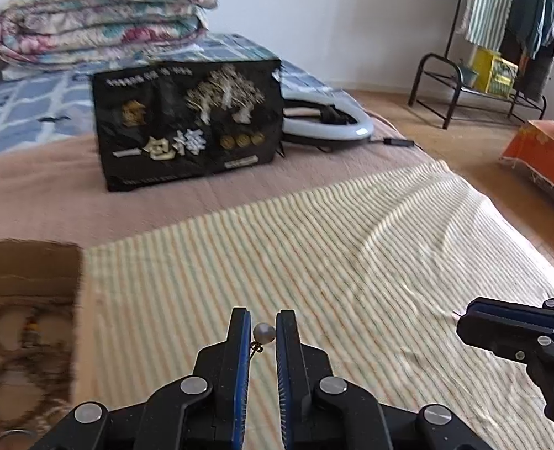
Question: which of the spot at (219, 248) and the spot at (180, 370) does the camera see from farther away
Answer in a sentence.
Answer: Between the spot at (180, 370) and the spot at (219, 248), the one that lies farther from the camera is the spot at (219, 248).

Question: Quick one: depth of the spot at (426, 379) (cm)? Roughly is fine. Answer in a sentence.
Answer: The estimated depth of the spot at (426, 379) from the camera is 25 cm.

Question: What distance is the spot at (346, 343) from the camera at (cm)? Roughly is fine. Answer in a sentence.
Answer: Looking through the camera, the spot at (346, 343) is about 27 cm away.

Question: How far apart are the spot at (237, 327) and the spot at (478, 112) in real space, point to point (cm)? Roughly is fine. Answer in a sentence.
Answer: Going straight from the spot at (237, 327) to the spot at (478, 112) covers 285 cm.

Question: From where this photo was taken, how far away is the spot at (237, 327) (cm)? Roughly is fine. Answer in a sentence.
Answer: From where the picture was taken, the spot at (237, 327) is about 11 cm away.

Question: Is the spot at (478, 112) further back in the scene than the spot at (521, 57)? Reply YES or NO.
Answer: YES

Question: dist the spot at (180, 370) to the spot at (426, 379) (cm)? Roughly is fine. Answer in a sentence.
Answer: The estimated distance from the spot at (426, 379) to the spot at (180, 370) is 20 cm.

